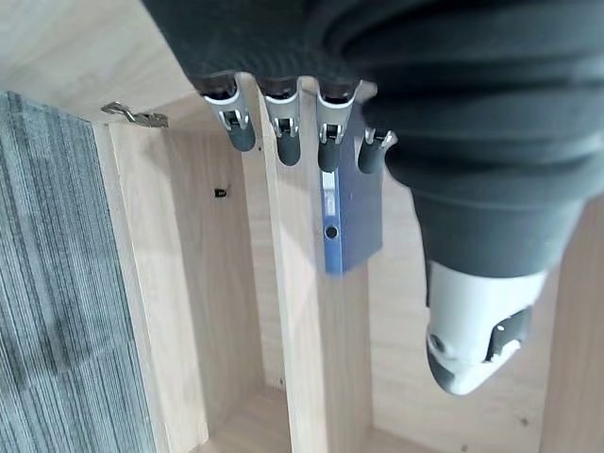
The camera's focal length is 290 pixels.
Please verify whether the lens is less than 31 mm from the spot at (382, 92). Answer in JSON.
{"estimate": false}
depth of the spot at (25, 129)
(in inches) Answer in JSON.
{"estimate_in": 19.6}
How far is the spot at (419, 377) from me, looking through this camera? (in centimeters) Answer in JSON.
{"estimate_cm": 69.4}
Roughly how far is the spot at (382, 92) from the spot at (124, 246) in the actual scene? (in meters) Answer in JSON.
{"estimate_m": 0.675}
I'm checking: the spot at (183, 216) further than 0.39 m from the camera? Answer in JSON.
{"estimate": true}
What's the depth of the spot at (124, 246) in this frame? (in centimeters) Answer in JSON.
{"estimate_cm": 61.0}
